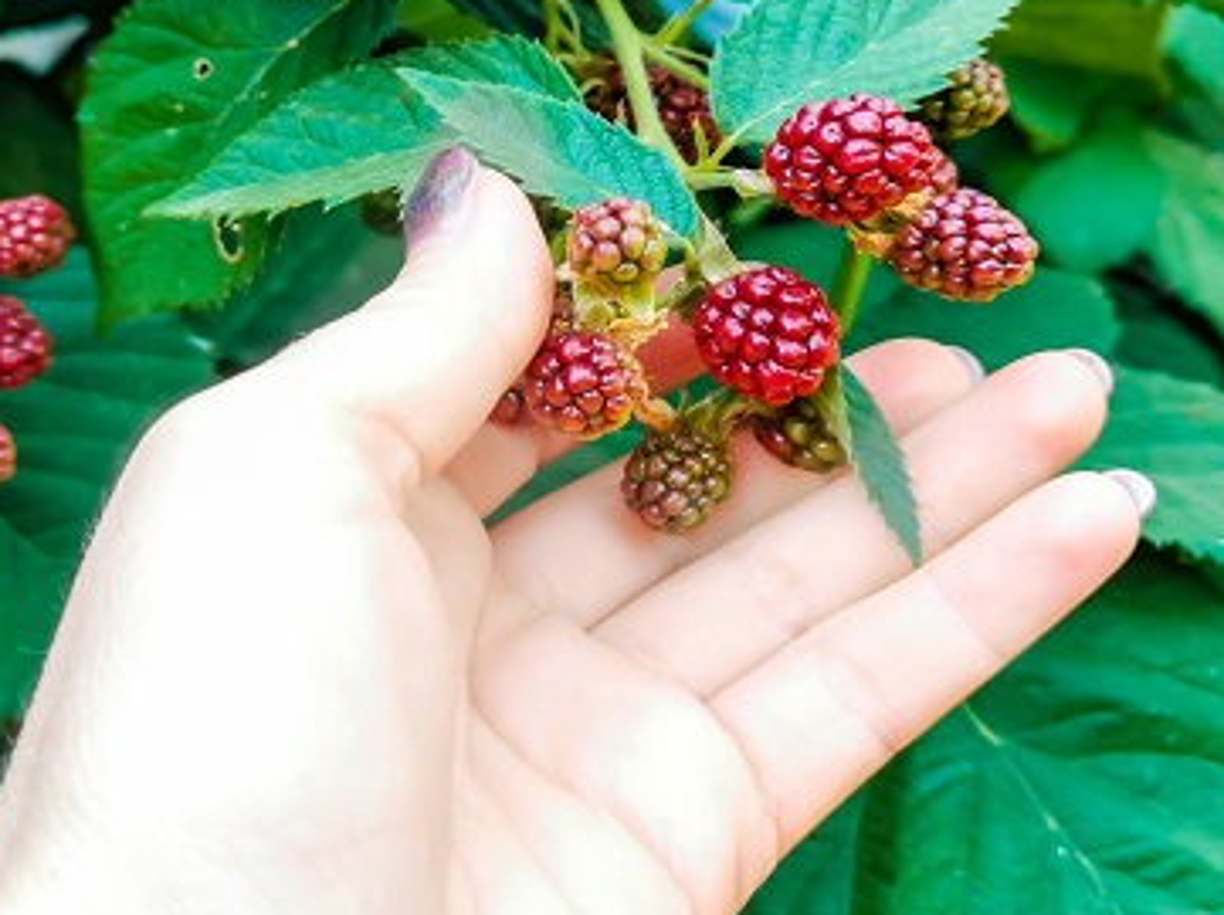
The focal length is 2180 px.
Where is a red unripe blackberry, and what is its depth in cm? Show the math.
Position in the image: (849, 160)
Opposite edges: (767, 171), (937, 147)
Span in pixels = sqrt((937 - 767)**2 + (171 - 147)**2) = 172 px
Real span ~ 1.9 cm
Distance from the camera = focal length * real span / span in pixels = 2180 * 1.9 / 172 = 24.1 cm
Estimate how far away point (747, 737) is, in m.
0.336
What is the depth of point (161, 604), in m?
0.268
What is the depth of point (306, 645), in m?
0.270
